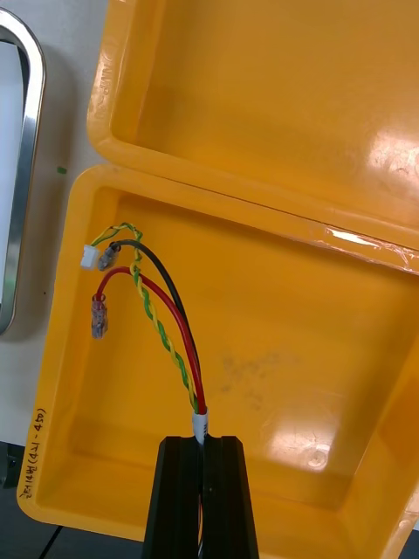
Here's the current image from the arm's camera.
### Quick one: depth of pixel (26, 542) in m? Just the number.
0.423

### closest to cam between pixel (321, 142) and pixel (248, 419)?
pixel (321, 142)

### Which one is more distant from the lens: pixel (211, 85) or pixel (321, 296)?
pixel (321, 296)

### Find the distance between pixel (402, 28) and the camera. Use m. Just the number.
0.264

### Is pixel (114, 201) less than 0.2 metres from the camera?
No.

### Could you work out the distance between pixel (26, 542) and pixel (321, 296) in m? Just the number.
0.464

### Measure pixel (402, 28) to pixel (248, 419), straight line. Use m. Just the number.
0.362

